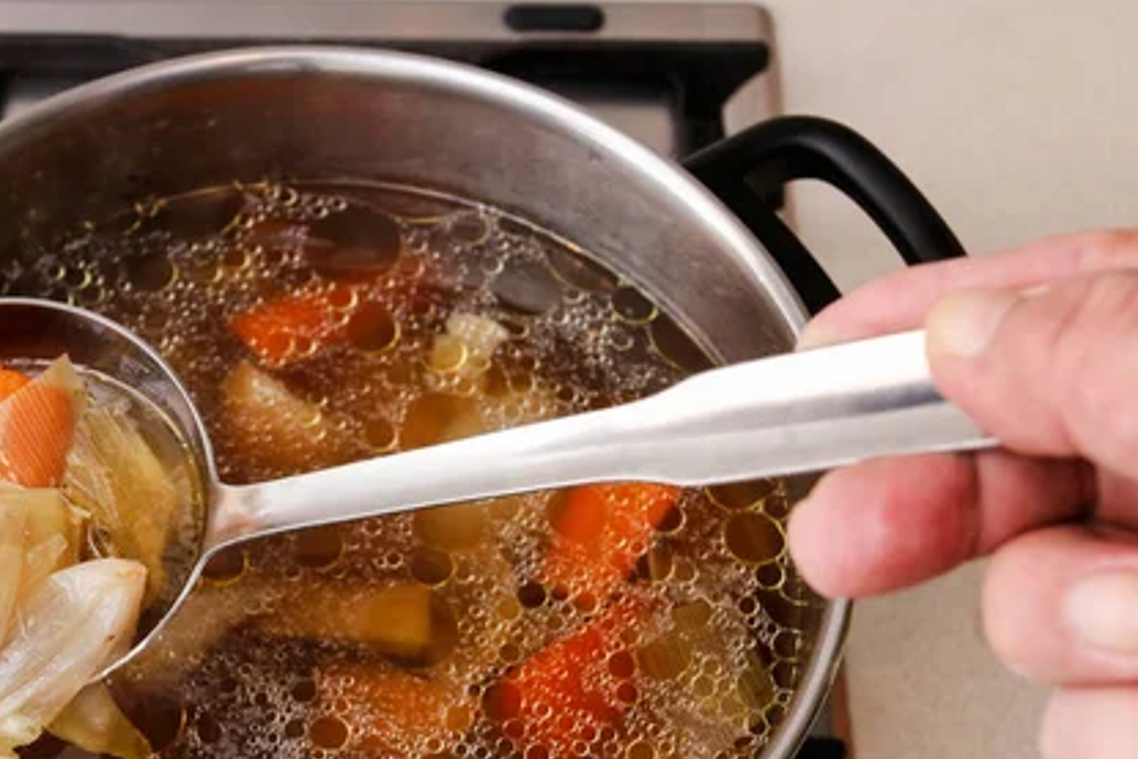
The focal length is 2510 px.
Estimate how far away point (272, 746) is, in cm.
59.9
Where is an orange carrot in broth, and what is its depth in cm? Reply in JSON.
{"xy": [566, 686], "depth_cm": 60.1}
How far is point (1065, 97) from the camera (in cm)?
73.4
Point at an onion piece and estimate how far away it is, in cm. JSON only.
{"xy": [53, 650], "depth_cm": 56.1}
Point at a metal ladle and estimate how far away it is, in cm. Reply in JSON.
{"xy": [486, 464], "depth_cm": 53.5}
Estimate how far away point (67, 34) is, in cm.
71.3
